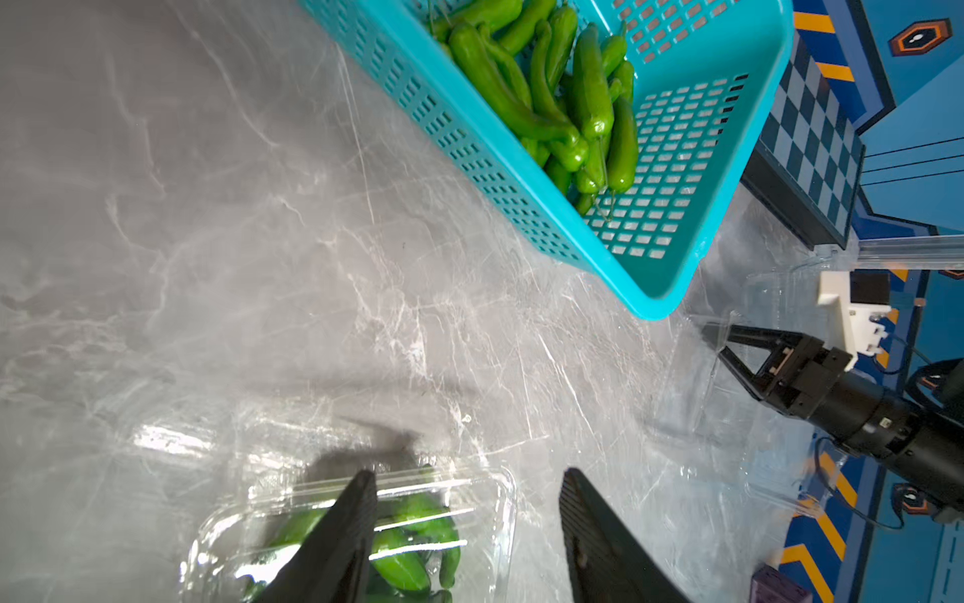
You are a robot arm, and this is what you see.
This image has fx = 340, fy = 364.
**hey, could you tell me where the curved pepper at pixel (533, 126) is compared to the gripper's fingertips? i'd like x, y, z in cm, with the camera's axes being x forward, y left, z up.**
[12.3, -4.0, 15.3]

